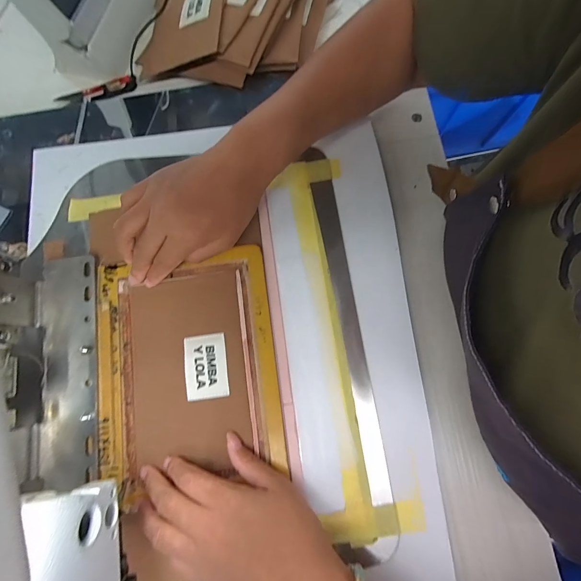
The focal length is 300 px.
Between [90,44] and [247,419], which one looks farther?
[90,44]

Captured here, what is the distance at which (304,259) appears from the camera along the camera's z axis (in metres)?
0.305

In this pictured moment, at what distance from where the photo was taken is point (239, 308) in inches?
11.70

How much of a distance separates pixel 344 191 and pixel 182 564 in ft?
1.150

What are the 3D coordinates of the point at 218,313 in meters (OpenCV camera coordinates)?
(-0.072, 0.023, 0.299)

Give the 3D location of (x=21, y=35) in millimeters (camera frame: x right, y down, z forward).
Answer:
(-331, -313, 368)

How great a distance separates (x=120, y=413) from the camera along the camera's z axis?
283 millimetres

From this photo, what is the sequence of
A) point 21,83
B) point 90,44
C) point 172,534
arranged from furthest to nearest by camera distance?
point 21,83 → point 90,44 → point 172,534

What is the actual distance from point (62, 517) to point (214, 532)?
4.14 inches

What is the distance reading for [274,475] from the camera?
10.00 inches

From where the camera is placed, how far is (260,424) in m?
0.275

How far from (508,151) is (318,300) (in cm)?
18.5

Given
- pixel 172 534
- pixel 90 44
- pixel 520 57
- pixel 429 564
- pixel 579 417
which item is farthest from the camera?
pixel 90 44

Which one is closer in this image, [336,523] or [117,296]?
[336,523]

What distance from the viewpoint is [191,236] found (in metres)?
0.246

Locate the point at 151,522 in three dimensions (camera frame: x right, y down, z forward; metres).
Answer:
(-0.108, 0.181, 0.234)

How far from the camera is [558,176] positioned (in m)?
0.173

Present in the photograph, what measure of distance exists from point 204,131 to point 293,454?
35.0 cm

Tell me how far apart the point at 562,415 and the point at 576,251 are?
0.096m

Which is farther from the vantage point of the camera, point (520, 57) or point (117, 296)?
point (117, 296)

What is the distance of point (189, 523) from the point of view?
0.737 feet

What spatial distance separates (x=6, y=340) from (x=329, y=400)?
0.293 m

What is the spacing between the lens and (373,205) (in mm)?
317
